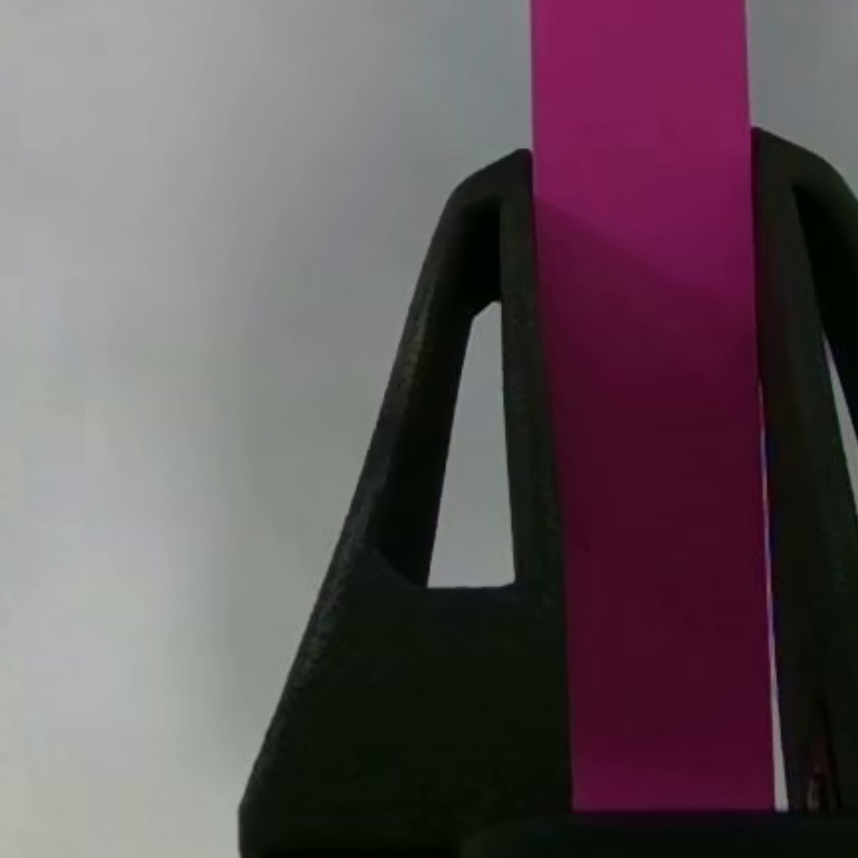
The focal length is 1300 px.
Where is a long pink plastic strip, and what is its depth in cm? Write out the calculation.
Position in the image: (639, 12)
Edge pixels: (533, 181), (750, 172)
Apparent size = sqrt((750 - 533)^2 + (181 - 172)^2) = 217 px
True size ≈ 2.0 cm
Depth = focal length * true size / apparent size = 1300 * 2.0 / 217 = 12.0 cm
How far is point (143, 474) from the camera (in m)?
0.152
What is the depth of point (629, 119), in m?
0.119
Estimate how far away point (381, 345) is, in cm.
15.5
